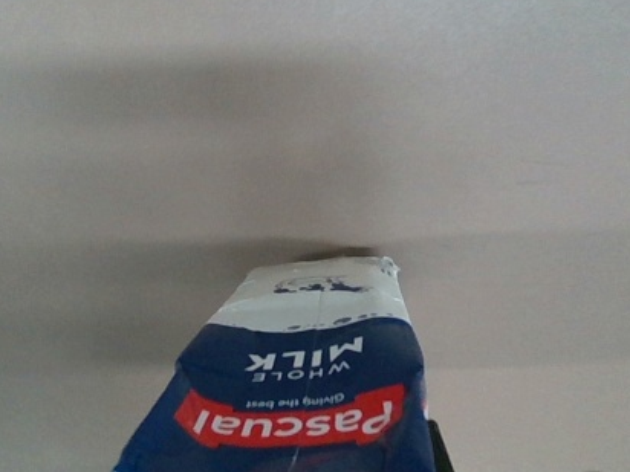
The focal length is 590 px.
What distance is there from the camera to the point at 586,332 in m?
0.331

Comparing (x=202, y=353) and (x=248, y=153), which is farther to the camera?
(x=248, y=153)

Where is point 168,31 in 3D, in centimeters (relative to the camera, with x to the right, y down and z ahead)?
(-7.0, -9.8, 28.4)

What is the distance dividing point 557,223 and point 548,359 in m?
0.084

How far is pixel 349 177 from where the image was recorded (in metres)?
0.306

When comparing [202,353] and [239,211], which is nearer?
[202,353]

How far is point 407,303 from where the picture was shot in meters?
0.329

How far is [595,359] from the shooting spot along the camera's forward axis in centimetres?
33.7

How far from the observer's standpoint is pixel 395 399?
0.486ft

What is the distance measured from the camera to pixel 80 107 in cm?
29.9

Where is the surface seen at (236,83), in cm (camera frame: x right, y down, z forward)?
(-3.9, -7.5, 29.2)

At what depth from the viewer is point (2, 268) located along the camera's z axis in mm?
332

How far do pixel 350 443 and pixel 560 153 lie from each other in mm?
222

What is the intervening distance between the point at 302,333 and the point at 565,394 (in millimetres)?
225

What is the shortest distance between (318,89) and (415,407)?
0.187 metres

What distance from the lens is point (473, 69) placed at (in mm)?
284

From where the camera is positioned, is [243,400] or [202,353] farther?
[202,353]

